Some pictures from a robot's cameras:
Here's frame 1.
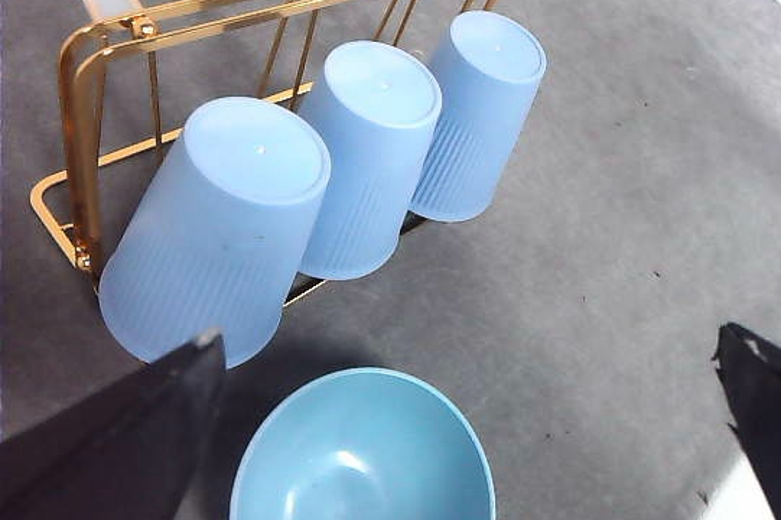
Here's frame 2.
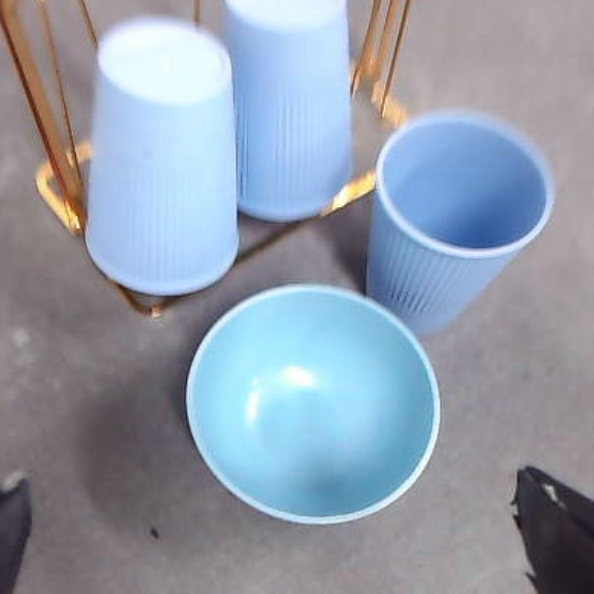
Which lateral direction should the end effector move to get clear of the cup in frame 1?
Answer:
Right.
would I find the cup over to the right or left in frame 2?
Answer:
Right.
